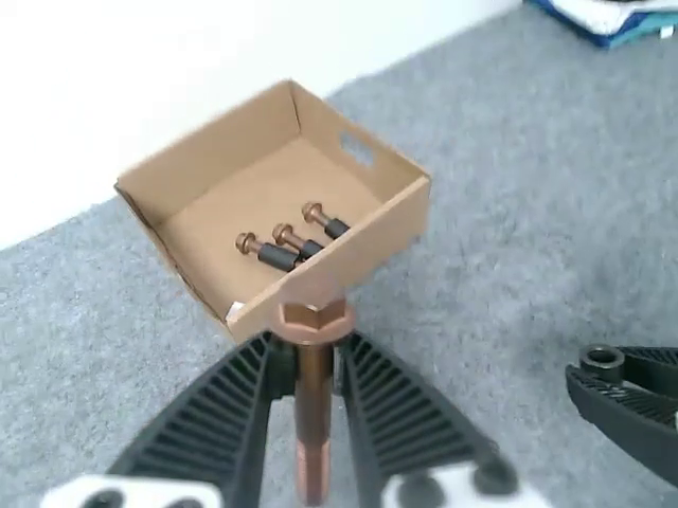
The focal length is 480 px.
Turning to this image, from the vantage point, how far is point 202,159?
453 mm

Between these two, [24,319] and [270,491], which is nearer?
[270,491]

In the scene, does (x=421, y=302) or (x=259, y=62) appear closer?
(x=421, y=302)

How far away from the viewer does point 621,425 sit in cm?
18.7

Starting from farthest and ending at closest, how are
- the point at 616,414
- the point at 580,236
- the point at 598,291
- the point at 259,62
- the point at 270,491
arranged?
the point at 259,62 > the point at 580,236 > the point at 598,291 > the point at 270,491 > the point at 616,414

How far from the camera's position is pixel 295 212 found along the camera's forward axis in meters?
0.450

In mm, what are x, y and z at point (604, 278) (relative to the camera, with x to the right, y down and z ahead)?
(211, 19, 380)

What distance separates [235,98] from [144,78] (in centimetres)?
9.4

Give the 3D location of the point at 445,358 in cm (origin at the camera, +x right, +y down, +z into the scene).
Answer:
(8.0, 7.7, 35.4)

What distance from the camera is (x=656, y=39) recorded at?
0.550 m

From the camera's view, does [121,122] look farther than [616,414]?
Yes

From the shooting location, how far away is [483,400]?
0.334 metres

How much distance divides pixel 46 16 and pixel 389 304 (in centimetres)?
35.1

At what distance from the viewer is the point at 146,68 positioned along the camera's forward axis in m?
0.437

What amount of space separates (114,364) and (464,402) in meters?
0.267

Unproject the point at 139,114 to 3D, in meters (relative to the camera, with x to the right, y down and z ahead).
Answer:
(-0.190, -0.134, 0.460)

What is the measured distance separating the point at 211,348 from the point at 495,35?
1.615 ft

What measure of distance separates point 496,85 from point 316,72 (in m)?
0.199

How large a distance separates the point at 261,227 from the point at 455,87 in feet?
0.898

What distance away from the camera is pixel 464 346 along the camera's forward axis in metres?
0.358

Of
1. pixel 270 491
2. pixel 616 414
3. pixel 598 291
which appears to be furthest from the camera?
pixel 598 291

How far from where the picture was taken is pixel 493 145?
1.563 ft

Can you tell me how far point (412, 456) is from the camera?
0.084 m
